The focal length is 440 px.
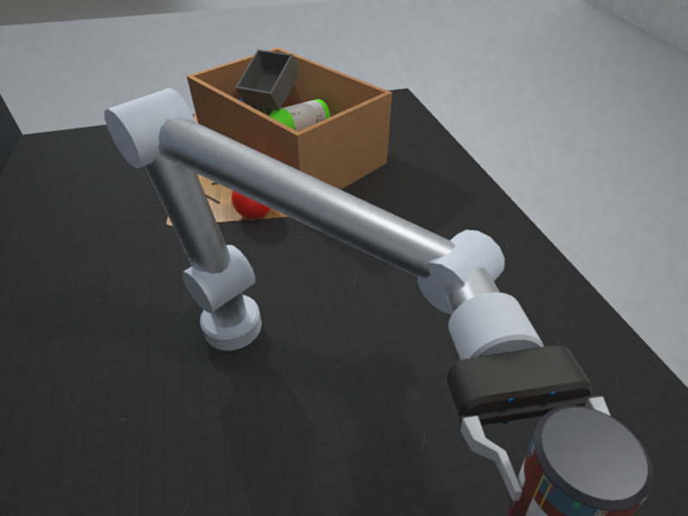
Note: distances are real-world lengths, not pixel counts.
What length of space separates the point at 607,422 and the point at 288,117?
0.86 meters

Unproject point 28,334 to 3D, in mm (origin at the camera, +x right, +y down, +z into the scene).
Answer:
(-489, 119, 682)

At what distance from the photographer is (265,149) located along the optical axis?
89.2 centimetres

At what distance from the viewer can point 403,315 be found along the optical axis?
2.333 feet

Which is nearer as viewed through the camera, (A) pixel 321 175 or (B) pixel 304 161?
(B) pixel 304 161

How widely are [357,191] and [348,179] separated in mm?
33

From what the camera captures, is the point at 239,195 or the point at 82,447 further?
the point at 239,195

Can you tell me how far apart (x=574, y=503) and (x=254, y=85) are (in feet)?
3.20

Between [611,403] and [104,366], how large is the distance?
718mm

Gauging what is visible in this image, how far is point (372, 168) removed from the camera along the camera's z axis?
100.9 cm

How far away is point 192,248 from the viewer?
0.56 metres

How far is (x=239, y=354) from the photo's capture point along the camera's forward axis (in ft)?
2.15

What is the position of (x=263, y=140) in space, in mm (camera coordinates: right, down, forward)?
(-161, -235, 880)

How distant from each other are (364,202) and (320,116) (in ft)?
2.01

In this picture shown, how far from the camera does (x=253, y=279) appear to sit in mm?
616

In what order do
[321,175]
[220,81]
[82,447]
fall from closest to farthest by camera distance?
1. [82,447]
2. [321,175]
3. [220,81]

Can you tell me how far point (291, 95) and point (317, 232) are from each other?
19.25 inches

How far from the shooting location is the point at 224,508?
1.663 ft

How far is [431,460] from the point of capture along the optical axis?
0.55 meters

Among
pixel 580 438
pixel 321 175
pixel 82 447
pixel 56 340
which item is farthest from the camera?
pixel 321 175

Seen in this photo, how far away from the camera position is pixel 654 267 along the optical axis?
6.309 feet

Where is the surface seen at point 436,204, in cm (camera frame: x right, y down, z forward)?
(19.4, -11.3, 92.4)

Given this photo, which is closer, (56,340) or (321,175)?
(56,340)
